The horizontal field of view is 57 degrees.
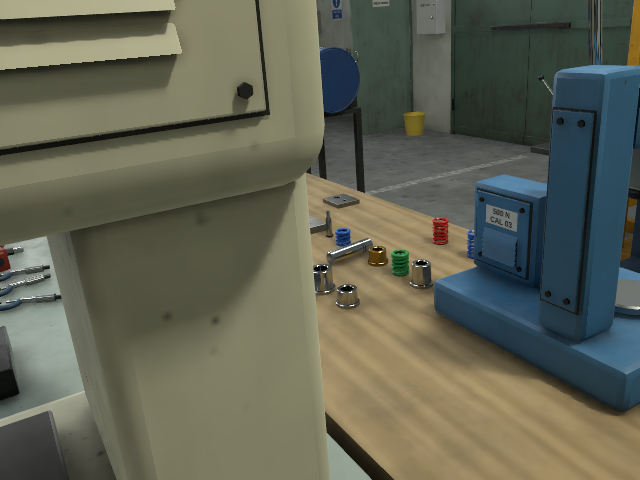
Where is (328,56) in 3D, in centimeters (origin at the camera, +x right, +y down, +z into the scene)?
(5.1, -109.7, 350.0)

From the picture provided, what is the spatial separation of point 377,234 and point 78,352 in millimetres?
1000

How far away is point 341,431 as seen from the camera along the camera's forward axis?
2.682 ft

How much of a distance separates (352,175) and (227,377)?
17.480 ft

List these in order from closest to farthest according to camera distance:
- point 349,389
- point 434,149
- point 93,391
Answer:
1. point 93,391
2. point 349,389
3. point 434,149

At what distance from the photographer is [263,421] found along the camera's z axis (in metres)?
0.494

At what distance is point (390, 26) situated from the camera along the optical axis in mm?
7444

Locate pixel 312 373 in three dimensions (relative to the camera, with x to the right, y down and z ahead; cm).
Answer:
(-0.7, 11.6, 50.8)

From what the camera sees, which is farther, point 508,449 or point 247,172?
point 508,449

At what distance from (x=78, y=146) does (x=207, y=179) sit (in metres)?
0.078

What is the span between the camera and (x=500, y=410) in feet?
2.709

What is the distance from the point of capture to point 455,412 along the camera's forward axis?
32.62 inches

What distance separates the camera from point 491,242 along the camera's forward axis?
3.466 feet

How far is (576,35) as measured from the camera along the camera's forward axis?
555.6 cm

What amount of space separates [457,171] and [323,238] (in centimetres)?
429.8

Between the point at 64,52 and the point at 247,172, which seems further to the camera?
the point at 247,172

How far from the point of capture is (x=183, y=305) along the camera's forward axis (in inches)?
16.84

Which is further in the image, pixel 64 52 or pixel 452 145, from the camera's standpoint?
pixel 452 145

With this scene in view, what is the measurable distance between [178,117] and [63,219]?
87mm

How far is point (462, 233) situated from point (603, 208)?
28.49 inches

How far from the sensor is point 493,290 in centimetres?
102.5

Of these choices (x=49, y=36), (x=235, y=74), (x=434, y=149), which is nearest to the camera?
(x=49, y=36)

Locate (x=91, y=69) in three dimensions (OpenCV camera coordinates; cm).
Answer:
(-11.9, -8.9, 30.6)
